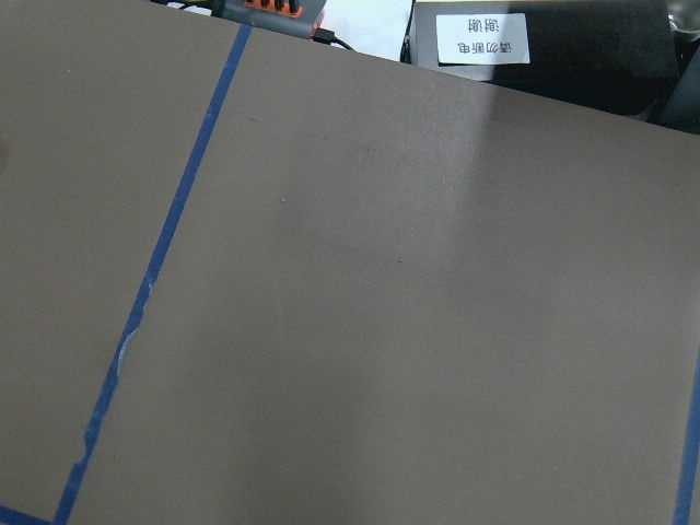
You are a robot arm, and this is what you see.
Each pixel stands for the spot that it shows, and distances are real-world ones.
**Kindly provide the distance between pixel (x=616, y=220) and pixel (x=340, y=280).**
21.4 cm.

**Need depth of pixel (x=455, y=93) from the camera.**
40.5 cm.

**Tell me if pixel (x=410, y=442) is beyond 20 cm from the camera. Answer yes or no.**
Yes.

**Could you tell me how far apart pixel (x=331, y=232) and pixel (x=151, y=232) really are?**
13.7 cm.

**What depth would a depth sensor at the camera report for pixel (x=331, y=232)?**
38.3 cm.

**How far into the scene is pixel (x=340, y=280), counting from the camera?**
37.6 cm.

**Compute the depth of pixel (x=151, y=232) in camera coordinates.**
38.4 cm.

